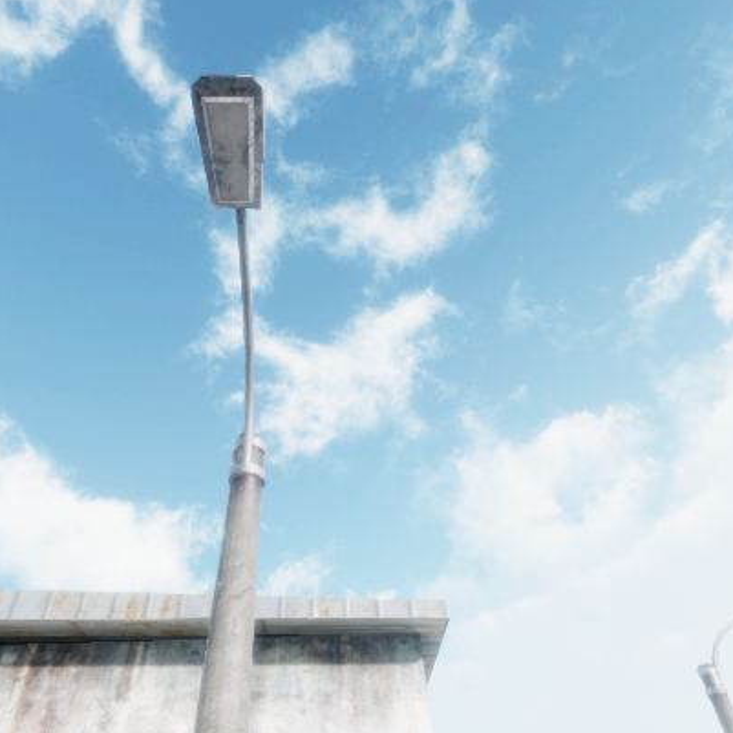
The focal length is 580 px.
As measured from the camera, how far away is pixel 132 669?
915cm

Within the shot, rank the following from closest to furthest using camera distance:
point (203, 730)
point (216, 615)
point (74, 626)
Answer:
point (203, 730), point (216, 615), point (74, 626)

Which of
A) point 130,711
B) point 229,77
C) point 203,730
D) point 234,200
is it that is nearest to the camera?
point 203,730

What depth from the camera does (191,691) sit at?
895cm

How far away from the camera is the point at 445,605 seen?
9.58m

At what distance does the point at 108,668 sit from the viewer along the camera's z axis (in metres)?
9.15

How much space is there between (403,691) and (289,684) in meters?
1.83

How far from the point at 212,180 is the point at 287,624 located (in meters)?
7.66

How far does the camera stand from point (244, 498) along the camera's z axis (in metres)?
4.26

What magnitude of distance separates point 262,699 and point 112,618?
2.76m

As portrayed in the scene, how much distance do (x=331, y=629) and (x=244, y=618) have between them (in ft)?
22.0

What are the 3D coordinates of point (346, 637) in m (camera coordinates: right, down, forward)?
(-0.36, 4.65, 9.73)

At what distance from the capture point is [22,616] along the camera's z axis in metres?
9.09

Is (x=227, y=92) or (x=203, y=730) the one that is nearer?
(x=203, y=730)

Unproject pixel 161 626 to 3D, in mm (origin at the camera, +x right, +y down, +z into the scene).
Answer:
(-3417, 4335, 9365)

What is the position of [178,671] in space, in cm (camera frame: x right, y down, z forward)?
(-309, 501, 917)

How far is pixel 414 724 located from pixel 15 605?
6733mm

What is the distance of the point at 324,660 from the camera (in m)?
9.41

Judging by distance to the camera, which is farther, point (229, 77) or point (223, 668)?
point (229, 77)

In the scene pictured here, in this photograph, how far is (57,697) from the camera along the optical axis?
879cm

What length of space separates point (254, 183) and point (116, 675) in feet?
28.2

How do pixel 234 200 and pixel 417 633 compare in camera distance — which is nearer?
pixel 234 200

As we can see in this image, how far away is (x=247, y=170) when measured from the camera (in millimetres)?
4202
